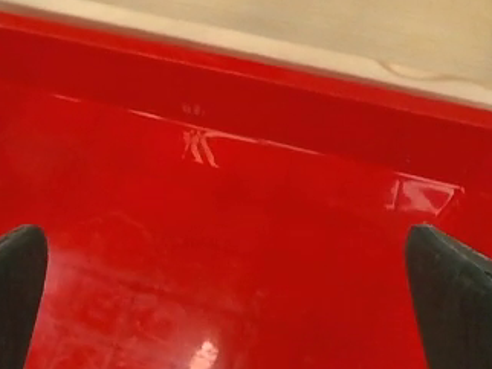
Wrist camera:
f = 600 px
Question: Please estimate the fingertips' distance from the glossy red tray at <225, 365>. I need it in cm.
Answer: 25.7 cm

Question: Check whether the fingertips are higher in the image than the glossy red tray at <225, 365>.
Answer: yes

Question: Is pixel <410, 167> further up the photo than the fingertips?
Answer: yes

